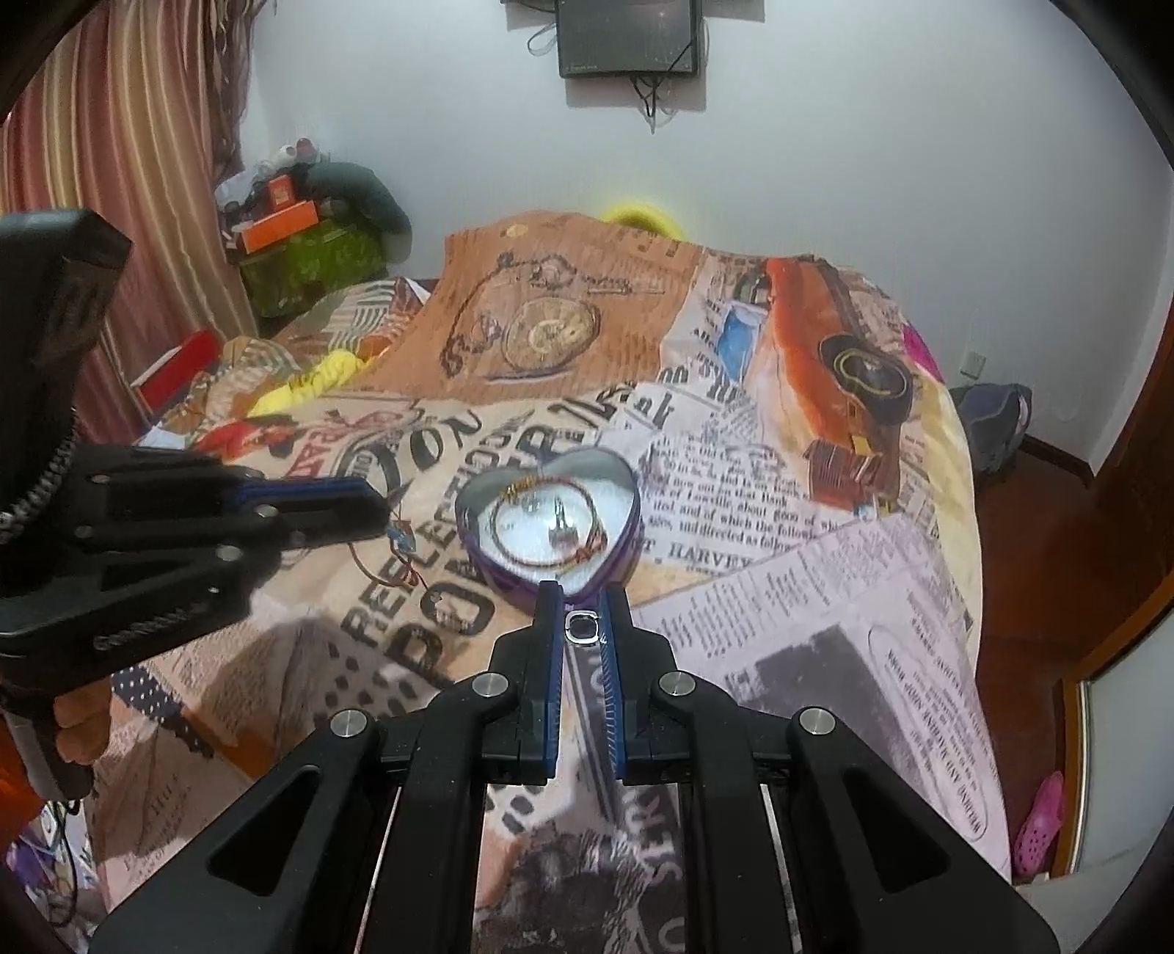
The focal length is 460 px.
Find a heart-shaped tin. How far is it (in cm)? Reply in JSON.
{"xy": [564, 521], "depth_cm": 24.4}
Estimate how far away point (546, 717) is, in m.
0.076
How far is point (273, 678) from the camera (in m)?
0.183
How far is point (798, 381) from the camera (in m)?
0.504
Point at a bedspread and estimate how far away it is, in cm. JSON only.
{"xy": [764, 478], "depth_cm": 28.4}
